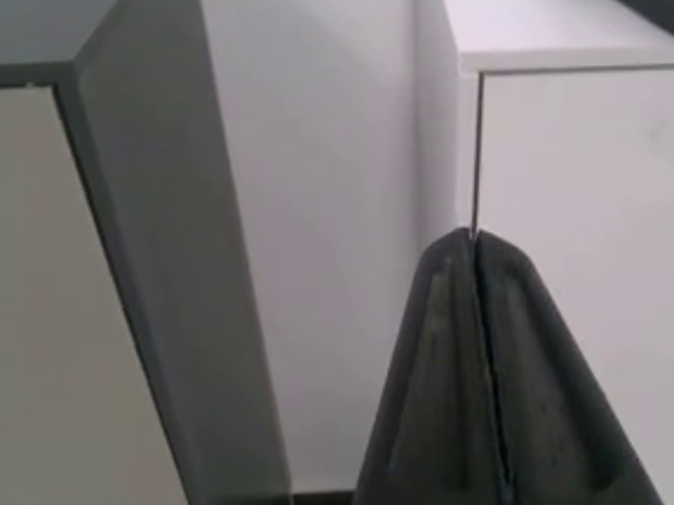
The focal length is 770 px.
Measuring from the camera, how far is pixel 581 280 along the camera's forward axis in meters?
0.415

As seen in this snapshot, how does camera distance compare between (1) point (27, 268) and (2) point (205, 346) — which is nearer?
(1) point (27, 268)

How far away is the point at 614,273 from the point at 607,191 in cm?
5.7

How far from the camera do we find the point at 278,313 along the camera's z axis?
806 millimetres

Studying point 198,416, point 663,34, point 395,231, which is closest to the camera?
point 663,34

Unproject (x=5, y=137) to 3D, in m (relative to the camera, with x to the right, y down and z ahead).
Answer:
(-0.153, -0.053, 0.375)

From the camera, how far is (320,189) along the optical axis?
71.0 cm

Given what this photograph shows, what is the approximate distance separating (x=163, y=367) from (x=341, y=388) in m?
0.428

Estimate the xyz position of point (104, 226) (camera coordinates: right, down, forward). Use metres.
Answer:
(-0.117, -0.013, 0.406)

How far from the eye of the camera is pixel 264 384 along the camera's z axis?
81.9 cm

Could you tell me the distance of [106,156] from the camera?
395mm

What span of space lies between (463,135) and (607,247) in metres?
0.107

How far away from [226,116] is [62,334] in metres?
0.279

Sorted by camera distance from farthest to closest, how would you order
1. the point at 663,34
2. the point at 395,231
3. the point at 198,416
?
the point at 395,231, the point at 198,416, the point at 663,34

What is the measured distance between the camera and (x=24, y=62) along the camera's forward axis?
0.359 metres

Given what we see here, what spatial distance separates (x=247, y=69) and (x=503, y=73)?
34.2cm

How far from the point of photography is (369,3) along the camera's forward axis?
60.8cm

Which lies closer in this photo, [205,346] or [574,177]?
[574,177]

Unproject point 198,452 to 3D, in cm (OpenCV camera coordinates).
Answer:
(-9.7, 14.2, 55.0)

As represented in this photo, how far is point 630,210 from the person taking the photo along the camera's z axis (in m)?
0.385

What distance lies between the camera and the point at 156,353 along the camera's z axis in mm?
464

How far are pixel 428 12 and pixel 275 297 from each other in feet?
1.264
